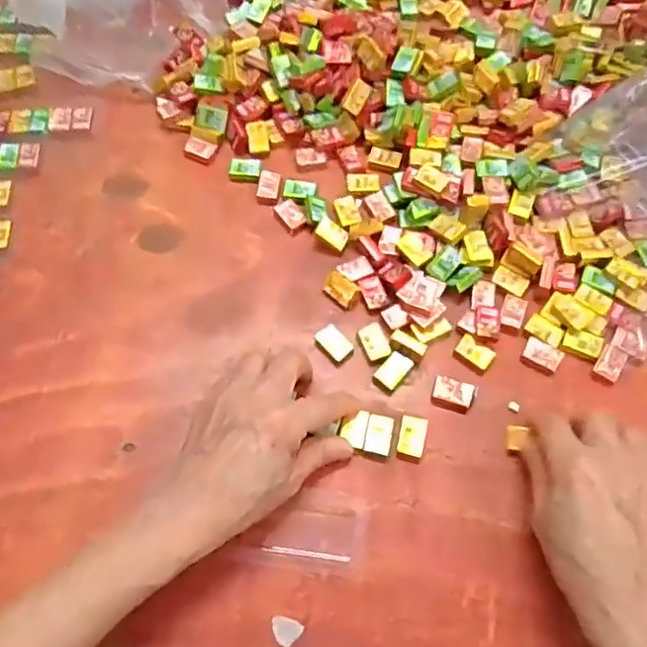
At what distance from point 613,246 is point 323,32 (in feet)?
0.996

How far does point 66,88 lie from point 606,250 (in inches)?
18.48

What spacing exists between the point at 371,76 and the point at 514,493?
0.348 meters

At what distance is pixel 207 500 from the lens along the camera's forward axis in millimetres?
333

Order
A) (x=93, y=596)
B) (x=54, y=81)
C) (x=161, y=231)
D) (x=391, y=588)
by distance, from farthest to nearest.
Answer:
(x=54, y=81), (x=161, y=231), (x=391, y=588), (x=93, y=596)

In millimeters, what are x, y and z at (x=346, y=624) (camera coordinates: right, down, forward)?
(14, 175, 355)

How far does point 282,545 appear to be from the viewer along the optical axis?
374mm

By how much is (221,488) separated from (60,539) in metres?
0.122

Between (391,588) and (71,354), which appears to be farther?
(71,354)

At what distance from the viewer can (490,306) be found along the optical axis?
1.423ft

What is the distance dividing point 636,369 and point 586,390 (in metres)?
0.042

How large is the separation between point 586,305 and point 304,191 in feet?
0.753

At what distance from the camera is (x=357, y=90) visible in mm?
503

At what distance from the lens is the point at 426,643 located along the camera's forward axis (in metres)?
0.349

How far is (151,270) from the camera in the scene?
456 mm

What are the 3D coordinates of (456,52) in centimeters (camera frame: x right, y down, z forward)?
(11.5, -23.4, 52.6)

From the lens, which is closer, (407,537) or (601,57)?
(407,537)

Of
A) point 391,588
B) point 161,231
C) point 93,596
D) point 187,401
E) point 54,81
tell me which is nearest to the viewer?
point 93,596

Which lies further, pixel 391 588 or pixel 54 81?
pixel 54 81

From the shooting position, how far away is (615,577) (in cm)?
30.4

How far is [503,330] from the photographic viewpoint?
43.8 centimetres

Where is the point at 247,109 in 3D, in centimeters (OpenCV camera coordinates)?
(-6.4, -18.0, 51.2)

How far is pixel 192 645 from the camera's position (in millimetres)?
348
